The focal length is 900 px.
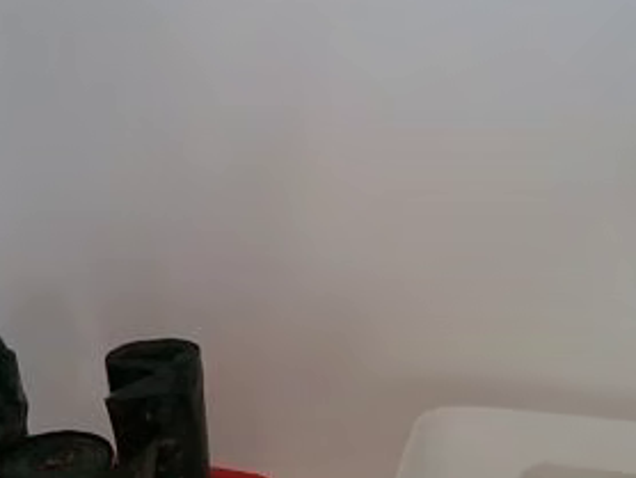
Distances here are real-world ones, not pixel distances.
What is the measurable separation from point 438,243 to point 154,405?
0.21m

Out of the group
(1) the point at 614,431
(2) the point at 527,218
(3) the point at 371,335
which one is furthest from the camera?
(3) the point at 371,335

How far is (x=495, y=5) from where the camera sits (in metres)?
0.51

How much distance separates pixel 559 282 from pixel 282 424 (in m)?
0.20

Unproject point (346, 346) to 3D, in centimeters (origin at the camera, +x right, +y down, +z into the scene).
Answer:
(1.8, 7.0, 57.9)

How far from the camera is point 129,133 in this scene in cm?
57.3

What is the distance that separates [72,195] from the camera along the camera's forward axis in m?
0.59

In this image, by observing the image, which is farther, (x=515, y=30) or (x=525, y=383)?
(x=525, y=383)

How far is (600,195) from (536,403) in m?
0.13

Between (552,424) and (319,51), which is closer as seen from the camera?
(552,424)

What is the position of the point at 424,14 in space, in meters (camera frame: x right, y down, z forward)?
(0.057, -0.121, 0.519)

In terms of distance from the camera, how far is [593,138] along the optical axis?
0.52m

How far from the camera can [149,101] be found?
0.56 metres

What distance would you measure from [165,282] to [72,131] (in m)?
0.11

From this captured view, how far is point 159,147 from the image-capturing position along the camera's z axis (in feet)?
1.87

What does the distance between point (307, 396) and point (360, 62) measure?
0.704 ft

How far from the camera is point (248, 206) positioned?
0.57 m

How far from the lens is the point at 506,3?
0.51 metres

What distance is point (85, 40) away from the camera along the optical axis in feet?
1.85

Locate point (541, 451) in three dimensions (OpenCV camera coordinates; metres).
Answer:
(0.122, 0.117, 0.493)

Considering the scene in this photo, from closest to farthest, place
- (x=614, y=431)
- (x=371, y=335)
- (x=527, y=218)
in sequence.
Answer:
(x=614, y=431) < (x=527, y=218) < (x=371, y=335)

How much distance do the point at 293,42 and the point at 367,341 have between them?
7.37 inches

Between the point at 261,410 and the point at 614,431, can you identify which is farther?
the point at 261,410
